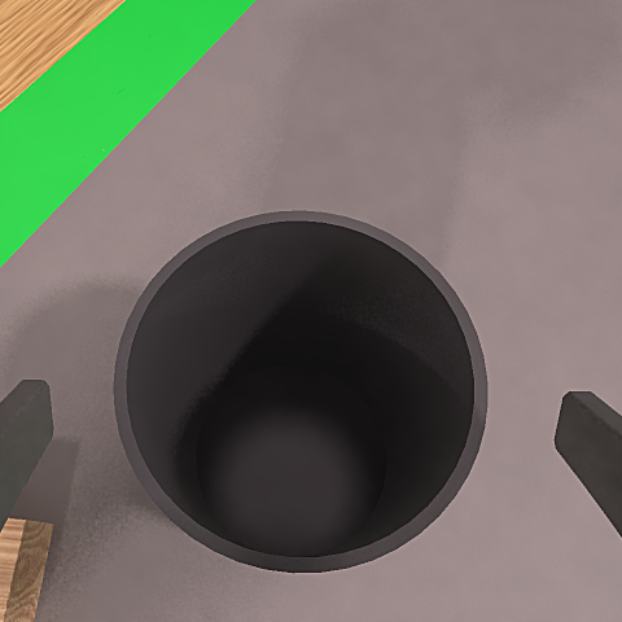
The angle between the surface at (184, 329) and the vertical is 0 deg.
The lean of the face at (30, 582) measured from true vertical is 0 deg.
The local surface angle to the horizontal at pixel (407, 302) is 90 deg.
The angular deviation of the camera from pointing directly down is 22 deg.
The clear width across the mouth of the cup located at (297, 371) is 85 millimetres.
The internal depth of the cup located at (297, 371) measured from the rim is 133 millimetres.
